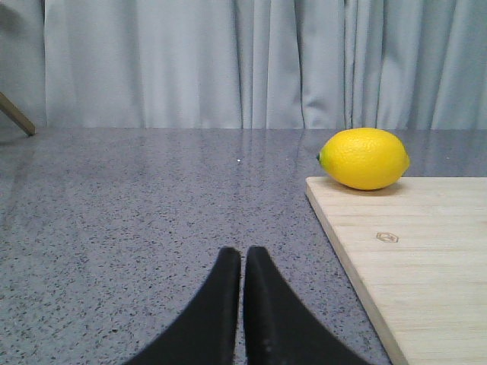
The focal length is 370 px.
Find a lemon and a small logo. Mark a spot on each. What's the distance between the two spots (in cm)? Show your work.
Lemon: pixel (366, 159), depth ≈ 36.5 cm
Small logo: pixel (384, 236), depth ≈ 30.6 cm
Difference across the image ≈ 6.4 cm
Depth difference = 36.5 − 30.6 = 5.9 cm
Total distance = √(difference across the image² + depth difference²) = √(6.4² + 5.9²) = 8.7 cm
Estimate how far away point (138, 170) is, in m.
0.498
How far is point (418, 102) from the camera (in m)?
0.749
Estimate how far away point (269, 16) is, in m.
0.661
